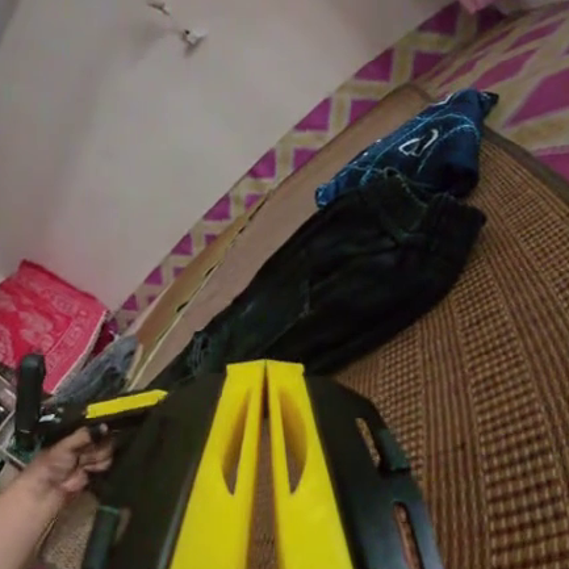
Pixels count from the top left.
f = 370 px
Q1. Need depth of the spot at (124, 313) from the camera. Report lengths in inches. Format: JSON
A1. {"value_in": 135.5}

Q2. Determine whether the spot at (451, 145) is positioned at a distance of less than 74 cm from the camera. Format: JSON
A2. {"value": true}

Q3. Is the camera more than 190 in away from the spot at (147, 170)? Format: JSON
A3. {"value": false}

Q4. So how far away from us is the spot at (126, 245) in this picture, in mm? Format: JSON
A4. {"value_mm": 2998}

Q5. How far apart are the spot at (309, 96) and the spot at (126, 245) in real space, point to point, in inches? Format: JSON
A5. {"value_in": 73.8}

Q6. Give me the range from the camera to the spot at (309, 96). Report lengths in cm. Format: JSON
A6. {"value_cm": 206.1}

